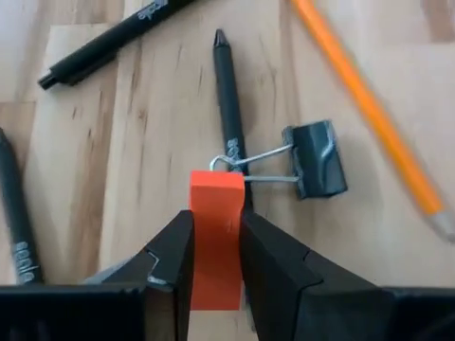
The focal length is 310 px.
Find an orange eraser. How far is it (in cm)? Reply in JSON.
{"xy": [217, 194], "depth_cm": 9.6}
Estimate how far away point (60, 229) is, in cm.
14.8
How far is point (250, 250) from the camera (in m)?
0.084
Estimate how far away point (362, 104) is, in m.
0.147
